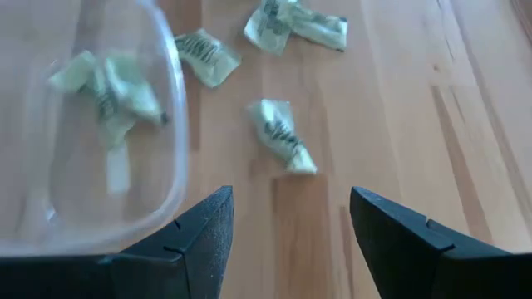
Query: What's the hand-relative offset to the thin packet @ 213,61?
[A] left: 5 cm; down: 5 cm; forward: 11 cm
[B] right: 5 cm; up: 5 cm; forward: 11 cm
[C] right: 5 cm; down: 5 cm; forward: 11 cm
[D] left: 5 cm; up: 5 cm; forward: 11 cm
Result: D
